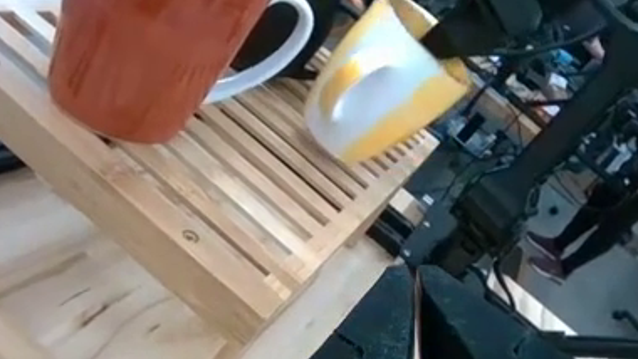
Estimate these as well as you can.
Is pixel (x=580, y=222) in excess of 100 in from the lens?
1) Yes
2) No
1) Yes

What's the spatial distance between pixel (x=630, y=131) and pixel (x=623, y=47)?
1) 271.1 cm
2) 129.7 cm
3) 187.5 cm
3) 187.5 cm

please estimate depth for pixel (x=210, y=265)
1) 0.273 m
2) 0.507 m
1) 0.273 m

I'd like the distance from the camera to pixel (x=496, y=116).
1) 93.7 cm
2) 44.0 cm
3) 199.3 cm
3) 199.3 cm

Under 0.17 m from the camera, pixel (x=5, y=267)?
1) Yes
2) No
2) No

